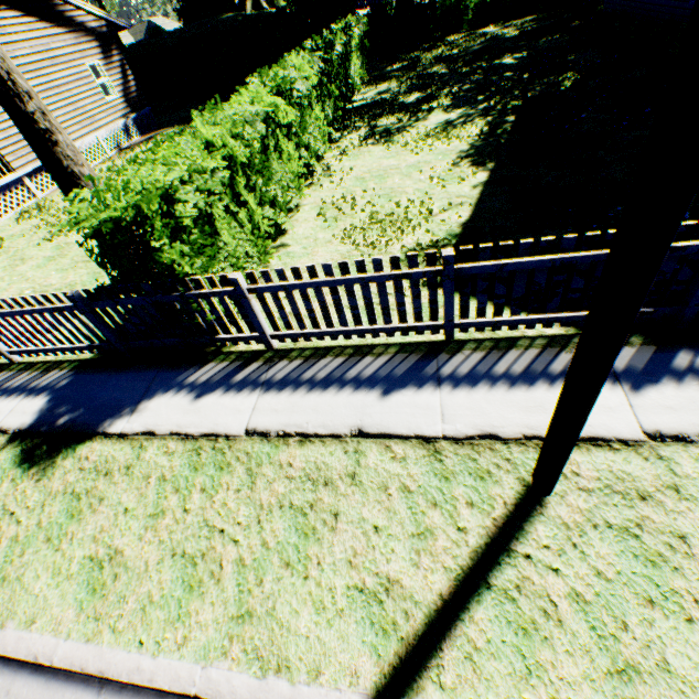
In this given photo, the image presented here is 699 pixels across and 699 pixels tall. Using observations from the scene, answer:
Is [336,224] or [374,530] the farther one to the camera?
[336,224]

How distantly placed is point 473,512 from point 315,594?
1465mm

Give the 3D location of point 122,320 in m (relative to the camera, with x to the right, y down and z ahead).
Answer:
(-3.34, -0.43, 5.23)

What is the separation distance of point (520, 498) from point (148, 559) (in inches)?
136

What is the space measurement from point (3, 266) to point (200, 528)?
11455 millimetres

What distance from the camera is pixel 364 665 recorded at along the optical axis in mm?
2494

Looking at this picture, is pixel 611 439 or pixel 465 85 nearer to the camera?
pixel 611 439

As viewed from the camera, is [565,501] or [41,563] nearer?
[565,501]

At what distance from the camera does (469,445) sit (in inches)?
135

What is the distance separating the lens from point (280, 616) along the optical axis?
2797 millimetres

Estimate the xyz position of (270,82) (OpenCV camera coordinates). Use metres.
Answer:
(-1.73, -5.91, 7.77)

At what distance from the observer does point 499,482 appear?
10.3 feet

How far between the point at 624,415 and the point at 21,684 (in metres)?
5.77

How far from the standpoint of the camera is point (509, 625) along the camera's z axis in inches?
97.5

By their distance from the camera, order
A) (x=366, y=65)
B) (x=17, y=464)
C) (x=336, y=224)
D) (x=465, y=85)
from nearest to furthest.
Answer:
(x=17, y=464) < (x=336, y=224) < (x=465, y=85) < (x=366, y=65)

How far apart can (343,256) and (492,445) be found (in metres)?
4.43

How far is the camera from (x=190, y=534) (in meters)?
3.41

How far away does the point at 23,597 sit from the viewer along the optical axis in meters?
3.33

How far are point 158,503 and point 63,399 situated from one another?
9.28 feet

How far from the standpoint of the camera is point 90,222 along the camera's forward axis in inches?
147

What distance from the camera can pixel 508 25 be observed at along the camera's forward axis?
20.8 metres

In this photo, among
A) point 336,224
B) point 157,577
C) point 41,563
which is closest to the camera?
point 157,577

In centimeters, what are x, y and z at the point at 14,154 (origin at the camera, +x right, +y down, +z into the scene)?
(-1331, -775, 1407)
